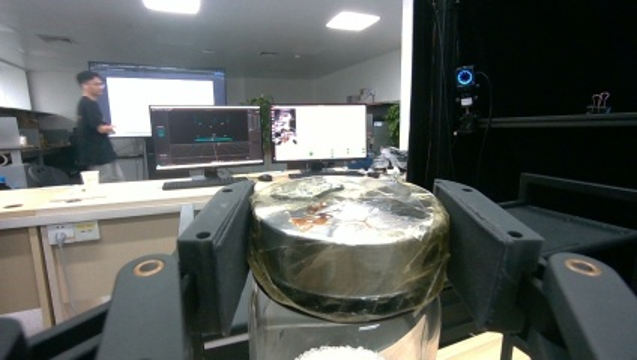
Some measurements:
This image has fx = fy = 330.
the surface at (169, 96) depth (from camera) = 3.7 m
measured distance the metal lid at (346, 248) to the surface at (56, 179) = 3.4 m
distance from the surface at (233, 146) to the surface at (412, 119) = 1.0 m
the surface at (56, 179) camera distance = 2.7 m
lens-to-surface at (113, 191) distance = 1.5 m
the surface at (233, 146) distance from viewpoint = 1.8 m
